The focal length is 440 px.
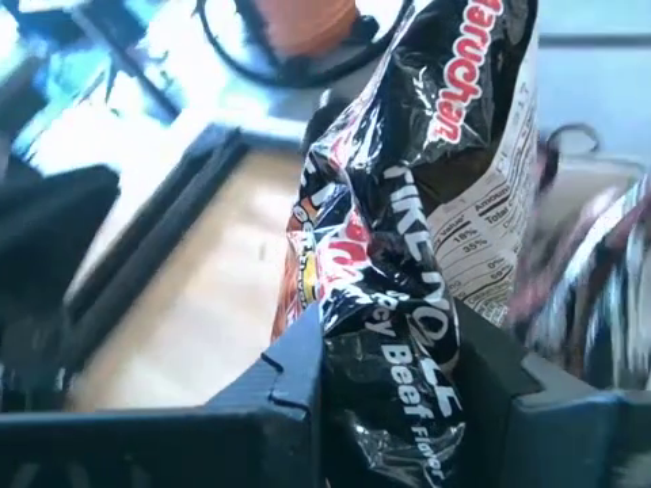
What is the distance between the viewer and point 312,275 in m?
0.097

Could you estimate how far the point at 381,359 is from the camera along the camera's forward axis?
0.245 ft

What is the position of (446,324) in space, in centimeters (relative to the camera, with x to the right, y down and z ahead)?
(2.1, 1.4, 7.5)

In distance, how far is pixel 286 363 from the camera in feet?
0.236

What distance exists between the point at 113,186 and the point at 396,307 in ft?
0.561

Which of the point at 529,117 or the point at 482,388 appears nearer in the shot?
the point at 482,388

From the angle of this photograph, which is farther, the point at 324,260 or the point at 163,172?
the point at 163,172

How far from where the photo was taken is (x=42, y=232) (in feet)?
0.631

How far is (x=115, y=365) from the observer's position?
42.5cm

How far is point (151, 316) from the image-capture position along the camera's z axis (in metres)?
0.443

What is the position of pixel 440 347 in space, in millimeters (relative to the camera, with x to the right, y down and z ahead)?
(20, 18, 75)

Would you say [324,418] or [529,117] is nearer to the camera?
[324,418]

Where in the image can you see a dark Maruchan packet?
(422,204)

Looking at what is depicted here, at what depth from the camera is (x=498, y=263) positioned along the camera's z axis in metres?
0.110

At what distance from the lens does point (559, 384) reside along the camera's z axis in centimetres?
6.3

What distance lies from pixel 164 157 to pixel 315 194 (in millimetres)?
505

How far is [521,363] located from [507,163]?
47mm

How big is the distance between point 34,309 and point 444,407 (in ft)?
0.666
